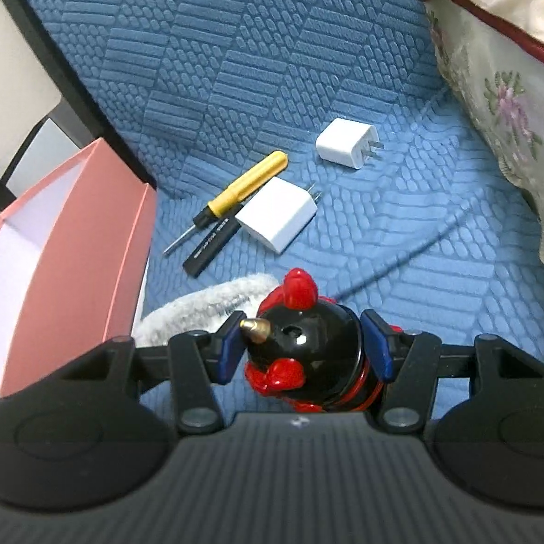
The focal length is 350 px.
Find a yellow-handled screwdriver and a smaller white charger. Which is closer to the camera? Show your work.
Yellow-handled screwdriver: at (234, 194), depth ~ 32.3 cm
Smaller white charger: at (345, 142), depth ~ 29.1 cm
Depths: 29.1 < 32.3
Answer: smaller white charger
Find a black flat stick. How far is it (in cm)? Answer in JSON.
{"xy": [210, 245], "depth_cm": 30.2}
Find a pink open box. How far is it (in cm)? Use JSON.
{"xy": [78, 245], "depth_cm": 26.3}
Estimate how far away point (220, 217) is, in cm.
32.2
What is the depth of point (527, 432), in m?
0.05
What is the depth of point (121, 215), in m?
0.32
